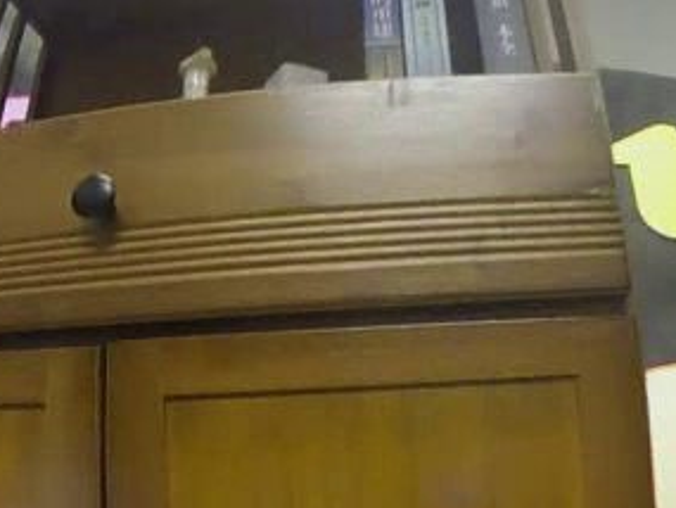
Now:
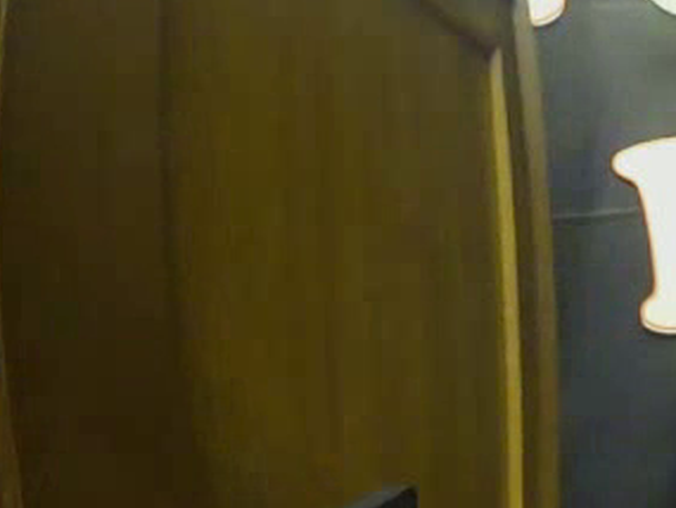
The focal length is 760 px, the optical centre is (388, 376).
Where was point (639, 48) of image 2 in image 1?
[633, 269]
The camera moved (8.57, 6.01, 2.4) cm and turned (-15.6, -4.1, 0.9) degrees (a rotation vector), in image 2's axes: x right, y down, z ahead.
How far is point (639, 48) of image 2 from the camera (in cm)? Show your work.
In image 1: (633, 269)
Lens distortion: too large to triangulate
Depth ≈ 100.8 cm
